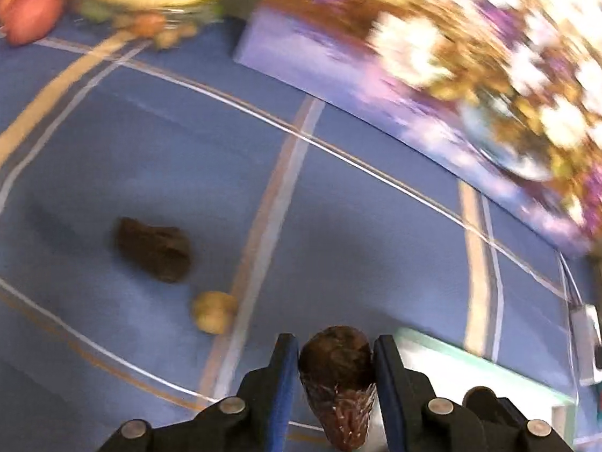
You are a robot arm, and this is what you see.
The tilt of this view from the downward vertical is 35 degrees.
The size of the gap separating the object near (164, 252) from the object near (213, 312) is 1.4 cm.
